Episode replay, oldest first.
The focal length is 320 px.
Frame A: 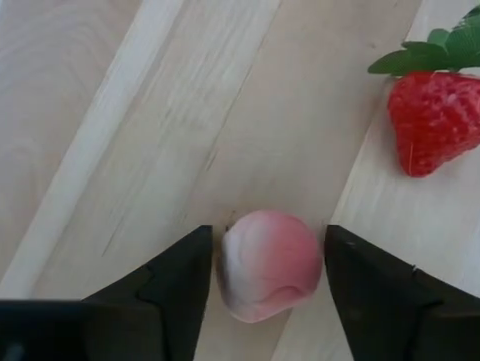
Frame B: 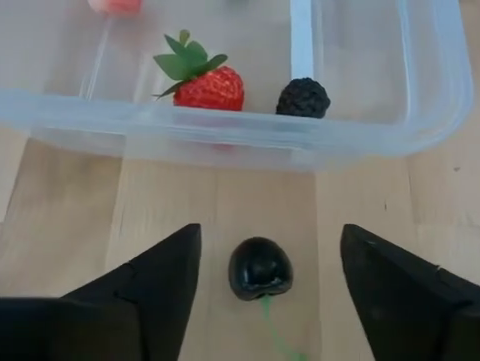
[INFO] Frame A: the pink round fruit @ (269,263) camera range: 0.092 m.
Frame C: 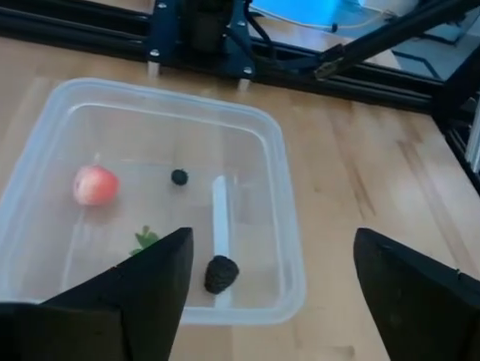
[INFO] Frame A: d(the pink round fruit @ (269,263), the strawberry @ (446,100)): 0.071 m.
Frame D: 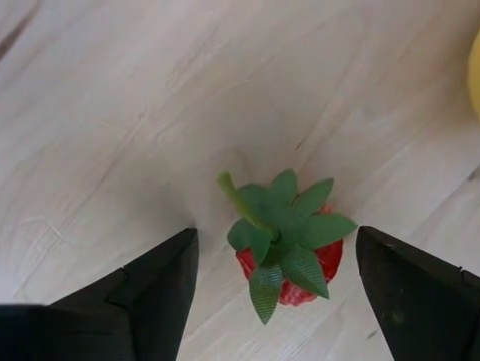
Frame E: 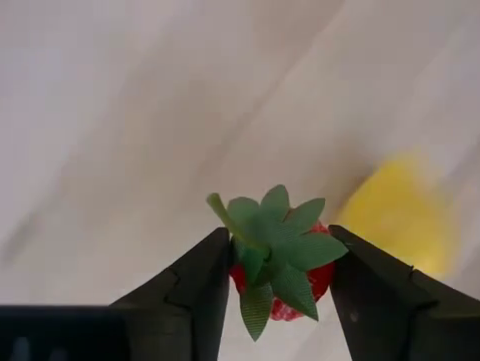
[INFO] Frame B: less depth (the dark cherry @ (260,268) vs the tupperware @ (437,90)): The tupperware.
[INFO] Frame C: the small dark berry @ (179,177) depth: 0.276 m.
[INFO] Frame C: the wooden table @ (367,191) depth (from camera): 0.346 m.
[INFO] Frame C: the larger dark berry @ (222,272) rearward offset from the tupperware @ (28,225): 0.048 m.
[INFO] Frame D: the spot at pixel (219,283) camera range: 0.122 m.
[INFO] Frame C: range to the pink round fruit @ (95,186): 0.231 m.
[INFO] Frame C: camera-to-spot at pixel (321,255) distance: 0.285 m.
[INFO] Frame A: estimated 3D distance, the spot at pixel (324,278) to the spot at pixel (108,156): 0.089 m.
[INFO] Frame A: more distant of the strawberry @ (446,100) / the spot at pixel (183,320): The strawberry @ (446,100).
